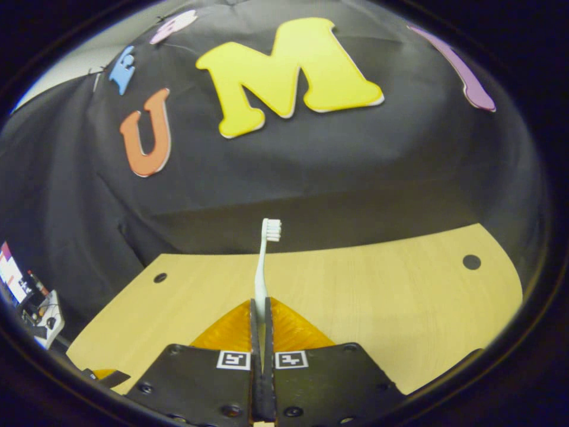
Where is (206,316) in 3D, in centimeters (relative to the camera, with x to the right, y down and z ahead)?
(-16.2, 25.5, 33.0)

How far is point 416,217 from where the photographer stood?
376 mm

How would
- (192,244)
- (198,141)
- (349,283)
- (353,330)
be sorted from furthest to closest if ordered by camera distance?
1. (192,244)
2. (198,141)
3. (349,283)
4. (353,330)

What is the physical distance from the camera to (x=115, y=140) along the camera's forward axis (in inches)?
19.21

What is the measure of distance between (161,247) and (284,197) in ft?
1.932

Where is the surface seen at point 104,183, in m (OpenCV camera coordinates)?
(-0.875, -0.180, 0.606)

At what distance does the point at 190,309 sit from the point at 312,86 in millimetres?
613

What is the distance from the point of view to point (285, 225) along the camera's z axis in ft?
1.525

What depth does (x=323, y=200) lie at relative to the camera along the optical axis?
407 millimetres

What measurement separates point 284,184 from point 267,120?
0.164 metres

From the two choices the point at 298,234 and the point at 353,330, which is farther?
the point at 298,234

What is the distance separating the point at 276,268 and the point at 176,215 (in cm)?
37.2

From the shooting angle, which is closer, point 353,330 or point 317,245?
point 353,330

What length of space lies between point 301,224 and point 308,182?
0.121 metres

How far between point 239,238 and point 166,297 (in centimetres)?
28.8

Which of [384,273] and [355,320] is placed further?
[384,273]

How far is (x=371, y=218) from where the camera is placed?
40.9cm

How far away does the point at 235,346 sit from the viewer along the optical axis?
6.8 cm

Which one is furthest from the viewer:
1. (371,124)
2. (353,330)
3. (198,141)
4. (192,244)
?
(192,244)

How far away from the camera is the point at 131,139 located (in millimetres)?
477

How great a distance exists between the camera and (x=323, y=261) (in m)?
0.446

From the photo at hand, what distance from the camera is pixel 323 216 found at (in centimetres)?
43.1

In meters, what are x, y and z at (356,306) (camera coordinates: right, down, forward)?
(0.139, 0.191, 0.297)
